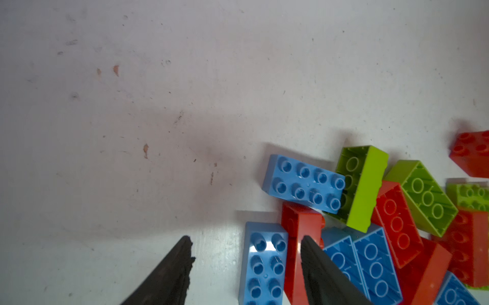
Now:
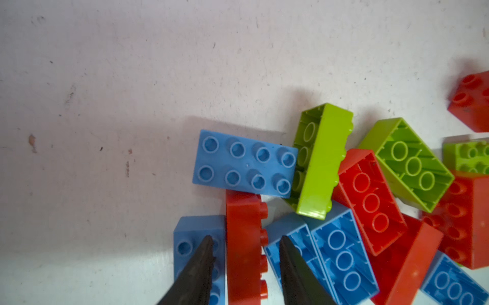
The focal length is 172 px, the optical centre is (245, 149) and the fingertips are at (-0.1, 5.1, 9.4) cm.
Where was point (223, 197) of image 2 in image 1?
[280, 208]
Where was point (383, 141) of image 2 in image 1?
[406, 177]
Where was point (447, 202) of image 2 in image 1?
[453, 230]
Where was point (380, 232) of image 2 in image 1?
[403, 249]
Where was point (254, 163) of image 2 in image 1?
[315, 183]
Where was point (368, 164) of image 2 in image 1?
[394, 193]
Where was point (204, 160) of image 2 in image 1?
[281, 177]
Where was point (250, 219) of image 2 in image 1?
[315, 227]
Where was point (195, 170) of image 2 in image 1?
[274, 184]
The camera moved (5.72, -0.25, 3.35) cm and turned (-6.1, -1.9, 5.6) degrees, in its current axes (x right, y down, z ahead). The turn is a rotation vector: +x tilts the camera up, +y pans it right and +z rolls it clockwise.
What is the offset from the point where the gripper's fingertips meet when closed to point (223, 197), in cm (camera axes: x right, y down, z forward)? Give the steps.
Match in image 1: (280, 208)
Lens distortion: small
Corrected for the turn = (280, 208) rotated by (6.1, 1.9, -5.6) degrees = (289, 185)
Parallax in x = 289 - 223 = 66 px
Pixels from centre = 289 - 245 = 44 px
Depth = (focal length * move right - pixels from centre * move ahead) / parallax = (172 * 5.72 - 44 * 3.35) / 66 = (983.84 - 147.4) / 66 = 836.44 / 66 = 12.7 cm
Right of the camera: about -1.6 cm
Down from the camera: about 3.3 cm
Offset = (right, down, depth) - fingertips = (-1.6, 3.3, 12.7) - (-0.1, 5.1, 9.4) = (-1.5, -1.8, 3.3) cm
Would the fingertips close on that exact spot? no
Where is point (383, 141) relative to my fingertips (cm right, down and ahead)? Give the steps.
Match in image 1: (406, 177)
Lens distortion: small
Corrected for the turn = (406, 177) rotated by (6.1, 1.9, -5.6) degrees = (417, 143)
Parallax in x = 417 - 383 = 34 px
Pixels from centre = 417 - 245 = 172 px
Depth = (focal length * move right - pixels from centre * move ahead) / parallax = (172 * 5.72 - 172 * 3.35) / 34 = (983.84 - 576.2) / 34 = 407.64 / 34 = 12.0 cm
Right of the camera = (x - centre x) * depth / focal length = (383 - 245) * 12.0 / 172 = 9.6 cm
Down from the camera = (y - centre y) * depth / focal length = (141 - 149) * 12.0 / 172 = -0.6 cm
Offset = (right, down, depth) - fingertips = (9.6, -0.6, 12.0) - (-0.1, 5.1, 9.4) = (9.7, -5.7, 2.6) cm
Would the fingertips close on that exact spot? no
